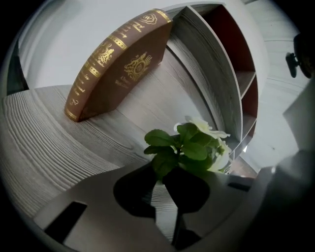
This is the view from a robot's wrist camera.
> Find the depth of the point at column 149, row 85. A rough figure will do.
23 cm
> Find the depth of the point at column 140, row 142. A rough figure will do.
22 cm
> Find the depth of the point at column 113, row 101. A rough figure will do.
16 cm
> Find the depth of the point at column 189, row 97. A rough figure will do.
27 cm
